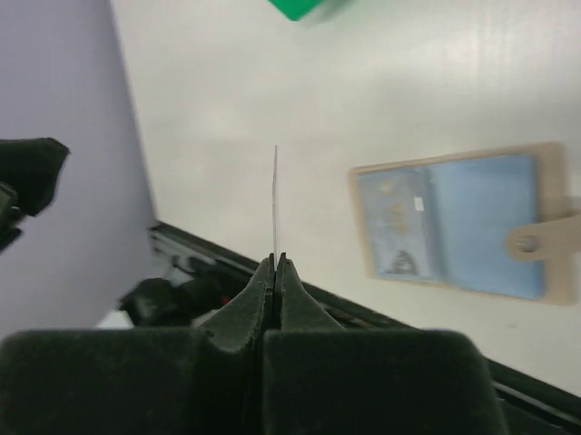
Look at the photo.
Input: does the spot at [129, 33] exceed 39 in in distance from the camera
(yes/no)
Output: No.
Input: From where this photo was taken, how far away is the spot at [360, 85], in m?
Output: The spot at [360, 85] sits about 0.291 m away.
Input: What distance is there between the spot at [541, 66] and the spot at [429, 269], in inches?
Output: 6.2 in
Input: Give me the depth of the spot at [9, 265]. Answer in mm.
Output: 643 mm from the camera.
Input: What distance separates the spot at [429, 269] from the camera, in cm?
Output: About 28.5 cm.
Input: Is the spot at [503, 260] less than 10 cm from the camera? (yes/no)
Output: No.
